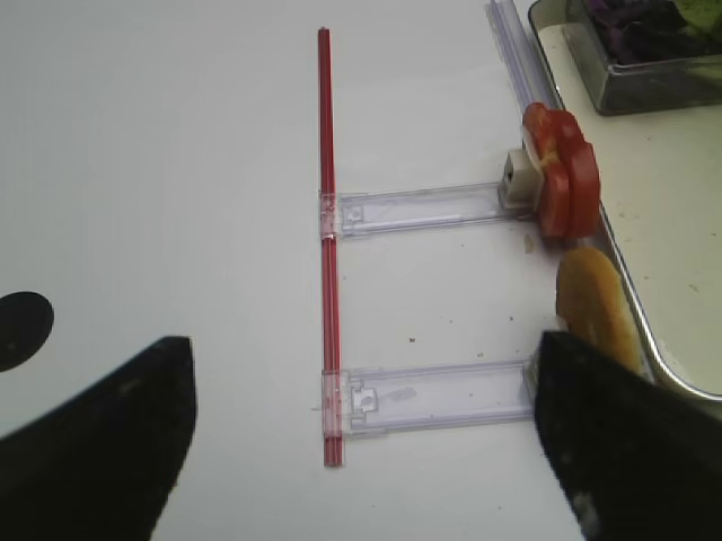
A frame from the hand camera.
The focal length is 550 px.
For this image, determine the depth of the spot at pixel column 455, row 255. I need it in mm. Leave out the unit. 368
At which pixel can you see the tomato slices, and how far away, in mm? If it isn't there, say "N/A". column 561, row 169, 320 mm
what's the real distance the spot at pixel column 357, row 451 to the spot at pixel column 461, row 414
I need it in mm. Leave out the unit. 62
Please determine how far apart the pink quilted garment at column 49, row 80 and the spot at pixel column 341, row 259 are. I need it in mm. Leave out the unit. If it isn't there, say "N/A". N/A
